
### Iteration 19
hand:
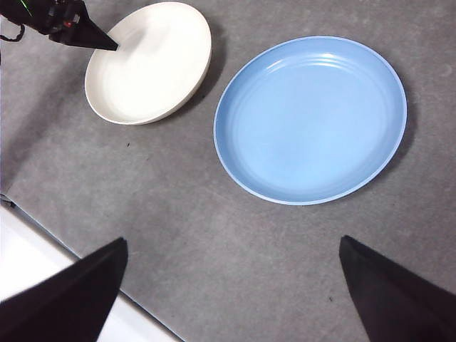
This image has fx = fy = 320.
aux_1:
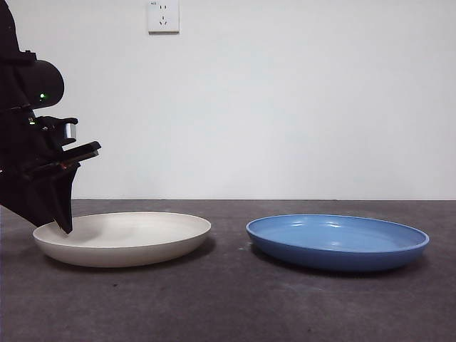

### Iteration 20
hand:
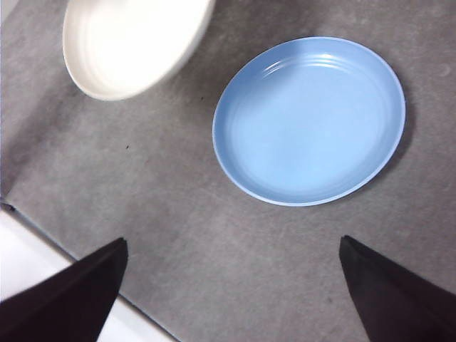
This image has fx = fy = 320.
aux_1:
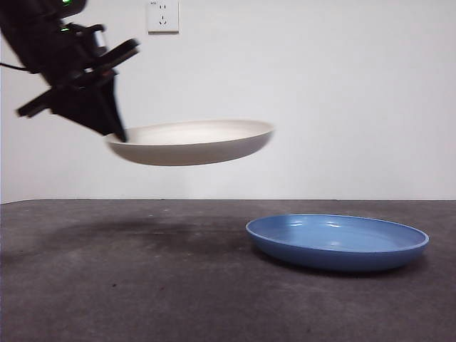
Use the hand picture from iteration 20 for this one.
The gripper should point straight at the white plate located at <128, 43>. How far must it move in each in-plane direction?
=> 11.5 cm left and 7.4 cm up should do it.
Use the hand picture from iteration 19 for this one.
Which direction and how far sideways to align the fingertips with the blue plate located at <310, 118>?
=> Roughly 8.6 cm right for the blue plate located at <310, 118>.
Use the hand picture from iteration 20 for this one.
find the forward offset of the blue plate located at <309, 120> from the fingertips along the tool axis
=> Close to 24.9 cm.
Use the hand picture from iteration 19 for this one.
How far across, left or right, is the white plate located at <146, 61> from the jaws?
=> 12.8 cm left to line up with the white plate located at <146, 61>.
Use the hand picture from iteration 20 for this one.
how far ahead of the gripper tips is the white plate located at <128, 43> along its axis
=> Close to 27.6 cm.
